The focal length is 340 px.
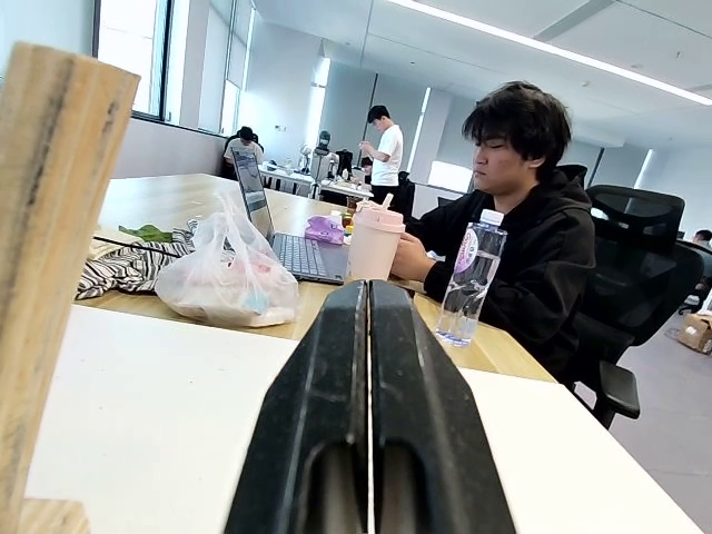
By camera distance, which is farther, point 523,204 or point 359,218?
point 523,204

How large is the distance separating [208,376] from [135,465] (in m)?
0.108

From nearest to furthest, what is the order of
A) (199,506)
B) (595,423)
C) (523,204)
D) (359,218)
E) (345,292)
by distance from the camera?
(345,292) → (199,506) → (595,423) → (359,218) → (523,204)

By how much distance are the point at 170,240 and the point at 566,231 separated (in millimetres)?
826

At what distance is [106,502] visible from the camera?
0.673 feet

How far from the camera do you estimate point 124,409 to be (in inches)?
10.82

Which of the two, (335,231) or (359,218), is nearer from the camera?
(359,218)

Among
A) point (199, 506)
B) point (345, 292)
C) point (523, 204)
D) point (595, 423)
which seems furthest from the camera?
point (523, 204)

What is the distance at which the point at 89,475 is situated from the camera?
218 millimetres

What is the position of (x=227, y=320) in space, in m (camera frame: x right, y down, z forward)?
(-0.182, 0.057, 0.454)

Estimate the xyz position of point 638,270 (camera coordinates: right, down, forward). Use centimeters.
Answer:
(76.2, -2.0, 93.8)

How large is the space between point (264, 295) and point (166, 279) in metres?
0.132

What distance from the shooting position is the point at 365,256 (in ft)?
1.853

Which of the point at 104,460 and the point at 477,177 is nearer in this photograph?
the point at 104,460

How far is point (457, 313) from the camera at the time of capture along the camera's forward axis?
0.549 meters

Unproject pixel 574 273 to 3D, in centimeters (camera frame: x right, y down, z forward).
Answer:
(44.0, -1.0, 70.6)

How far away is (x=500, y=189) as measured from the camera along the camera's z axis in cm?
86.4

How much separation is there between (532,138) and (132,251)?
33.62 inches

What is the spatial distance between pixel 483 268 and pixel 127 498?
0.486 m

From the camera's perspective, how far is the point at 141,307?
0.457 metres

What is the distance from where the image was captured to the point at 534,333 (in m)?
0.670

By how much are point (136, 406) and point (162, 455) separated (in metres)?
0.060

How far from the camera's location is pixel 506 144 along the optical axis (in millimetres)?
813
